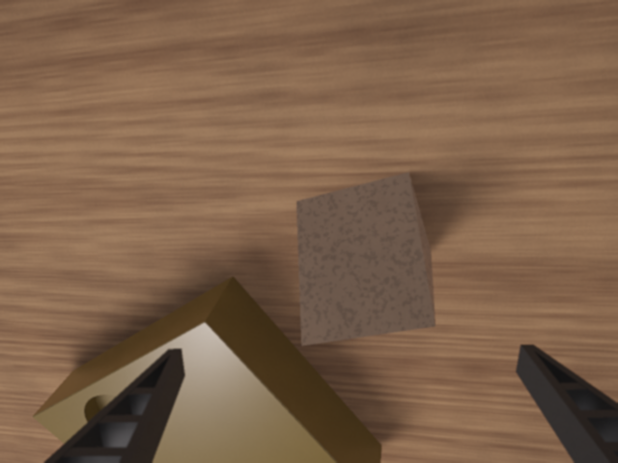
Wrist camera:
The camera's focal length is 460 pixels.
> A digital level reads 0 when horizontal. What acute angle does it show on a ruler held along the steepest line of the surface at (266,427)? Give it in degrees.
0
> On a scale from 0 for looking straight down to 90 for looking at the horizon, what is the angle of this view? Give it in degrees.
30
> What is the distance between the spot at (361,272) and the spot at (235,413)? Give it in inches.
3.8
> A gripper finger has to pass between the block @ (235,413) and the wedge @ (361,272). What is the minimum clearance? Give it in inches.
1.5
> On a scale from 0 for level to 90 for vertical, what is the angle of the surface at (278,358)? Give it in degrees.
90
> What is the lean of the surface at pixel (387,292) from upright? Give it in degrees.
37
